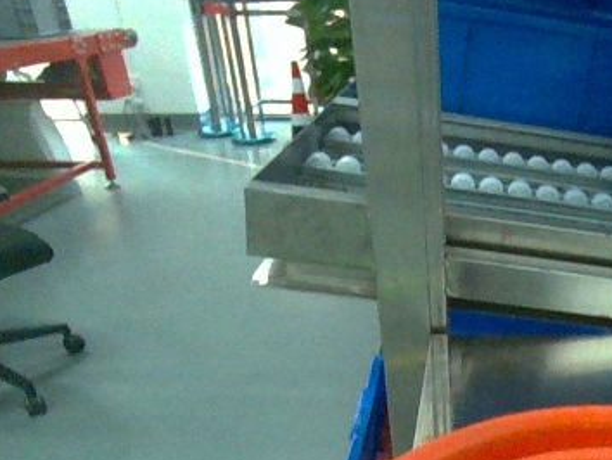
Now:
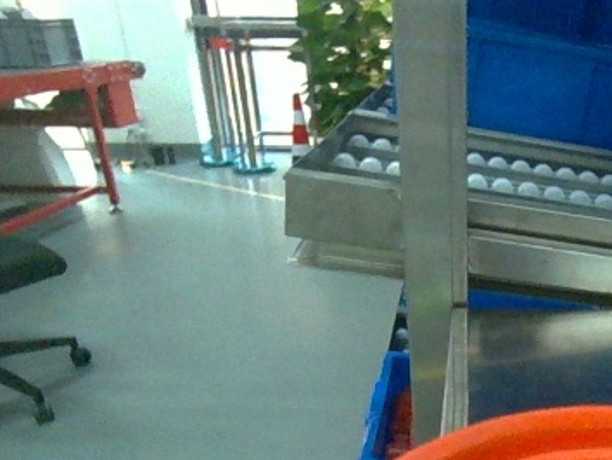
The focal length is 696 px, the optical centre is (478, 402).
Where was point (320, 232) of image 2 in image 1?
[286, 251]
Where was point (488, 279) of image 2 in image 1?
[469, 300]
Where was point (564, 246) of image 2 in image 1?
[553, 265]
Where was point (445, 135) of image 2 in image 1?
[415, 145]
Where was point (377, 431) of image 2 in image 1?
[363, 446]
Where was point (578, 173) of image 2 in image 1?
[575, 165]
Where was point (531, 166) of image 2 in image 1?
[525, 158]
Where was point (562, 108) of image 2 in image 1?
[560, 92]
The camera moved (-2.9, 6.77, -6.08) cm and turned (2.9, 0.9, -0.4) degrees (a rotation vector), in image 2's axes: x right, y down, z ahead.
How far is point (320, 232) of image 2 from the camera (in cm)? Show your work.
Same point in image 1: (286, 251)
Lens distortion: small
Corrected for the turn = (286, 251) rotated by (-2.9, -0.9, 0.4) degrees = (277, 286)
Shift in y = 286 - 232 = 54 px
Pixels from centre = 286 - 402 = -116 px
Depth = (focal length * move down - pixels from centre * move ahead) / shift = (696 * 6.77 - (-116) * (-6.08)) / 54 = (4711.92 - 705.28) / 54 = 4006.64 / 54 = 74.2 cm
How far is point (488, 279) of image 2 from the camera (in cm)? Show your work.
Same point in image 1: (469, 300)
Lens distortion: small
Corrected for the turn = (469, 300) rotated by (-2.9, -0.9, 0.4) degrees = (459, 336)
Shift in y = 336 - 279 = 57 px
Pixels from centre = 336 - 402 = -66 px
Depth = (focal length * move down - pixels from centre * move ahead) / shift = (696 * 6.77 - (-66) * (-6.08)) / 57 = (4711.92 - 401.28) / 57 = 4310.64 / 57 = 75.6 cm
